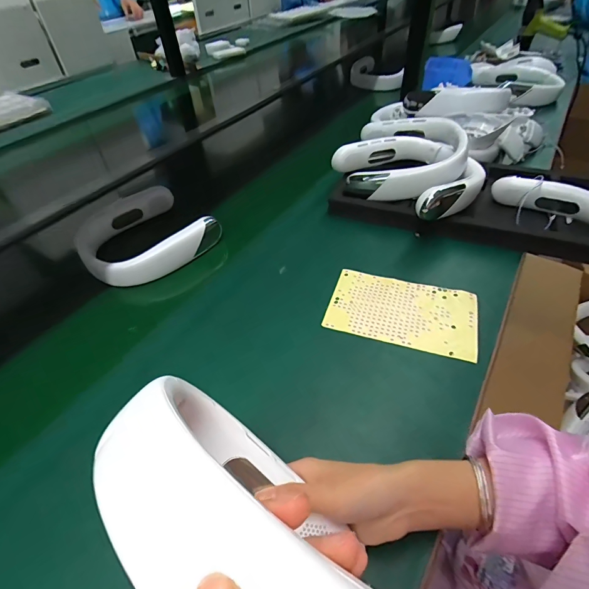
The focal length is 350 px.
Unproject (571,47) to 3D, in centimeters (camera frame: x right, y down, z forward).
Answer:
(89.7, -79.9, 114.6)

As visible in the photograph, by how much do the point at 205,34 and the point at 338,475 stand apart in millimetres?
2191

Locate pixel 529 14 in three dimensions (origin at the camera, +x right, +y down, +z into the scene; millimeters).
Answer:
(686, -818, 1033)

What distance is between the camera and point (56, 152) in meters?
1.406

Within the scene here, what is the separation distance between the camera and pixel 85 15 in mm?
1349

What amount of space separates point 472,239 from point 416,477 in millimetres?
404

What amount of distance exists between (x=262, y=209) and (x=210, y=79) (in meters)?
1.569

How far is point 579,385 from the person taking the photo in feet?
2.731

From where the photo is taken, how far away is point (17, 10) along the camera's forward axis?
3.966 ft

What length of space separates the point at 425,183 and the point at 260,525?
57.2 centimetres

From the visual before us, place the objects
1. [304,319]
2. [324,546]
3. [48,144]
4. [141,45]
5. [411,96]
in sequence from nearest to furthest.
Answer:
[324,546] < [304,319] < [411,96] < [48,144] < [141,45]

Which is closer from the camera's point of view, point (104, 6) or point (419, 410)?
point (419, 410)

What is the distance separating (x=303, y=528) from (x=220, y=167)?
1.990 metres

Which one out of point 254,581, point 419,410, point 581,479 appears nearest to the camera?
point 254,581

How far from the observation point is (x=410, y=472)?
0.911 ft

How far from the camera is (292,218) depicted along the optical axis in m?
0.626

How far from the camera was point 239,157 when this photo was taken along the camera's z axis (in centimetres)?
205.6

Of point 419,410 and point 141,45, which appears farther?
point 141,45

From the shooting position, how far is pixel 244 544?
116 millimetres

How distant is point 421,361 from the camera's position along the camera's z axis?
42.2cm

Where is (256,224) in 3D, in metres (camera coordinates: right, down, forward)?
(-0.071, -0.130, 0.662)

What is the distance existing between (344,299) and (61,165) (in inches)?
58.39
